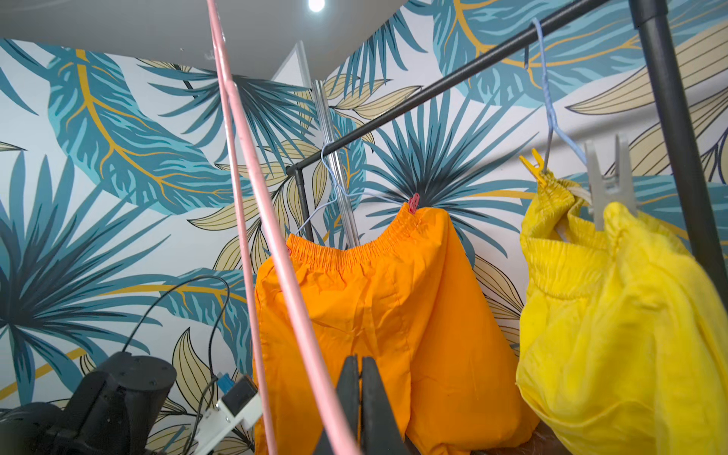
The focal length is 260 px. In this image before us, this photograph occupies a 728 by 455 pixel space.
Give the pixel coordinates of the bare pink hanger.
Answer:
(283,260)

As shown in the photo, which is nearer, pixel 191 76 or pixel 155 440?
pixel 155 440

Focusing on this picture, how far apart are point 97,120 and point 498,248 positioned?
35.48 inches

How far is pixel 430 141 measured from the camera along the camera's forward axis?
0.657m

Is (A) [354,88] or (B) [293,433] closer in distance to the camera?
(B) [293,433]

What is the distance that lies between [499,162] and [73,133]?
0.874 meters

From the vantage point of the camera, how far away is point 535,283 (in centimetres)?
25.6

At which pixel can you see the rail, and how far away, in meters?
[433, 94], 0.349 meters

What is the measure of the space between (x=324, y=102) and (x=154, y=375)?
0.844m

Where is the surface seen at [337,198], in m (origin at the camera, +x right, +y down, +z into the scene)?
(-0.072, -0.085, 0.912)

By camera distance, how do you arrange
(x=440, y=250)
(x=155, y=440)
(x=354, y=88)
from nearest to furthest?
1. (x=440, y=250)
2. (x=155, y=440)
3. (x=354, y=88)

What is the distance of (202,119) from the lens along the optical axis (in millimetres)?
656

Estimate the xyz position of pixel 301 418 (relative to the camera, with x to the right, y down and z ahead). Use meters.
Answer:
(-0.110, 0.352, 0.496)

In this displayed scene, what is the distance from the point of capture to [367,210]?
86.3cm

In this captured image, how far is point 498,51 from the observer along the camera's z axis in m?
0.284

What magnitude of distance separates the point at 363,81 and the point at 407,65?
0.159 metres

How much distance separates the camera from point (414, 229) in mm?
485

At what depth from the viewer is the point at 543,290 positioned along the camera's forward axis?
23.9 cm

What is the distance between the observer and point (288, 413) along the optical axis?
1.636 ft
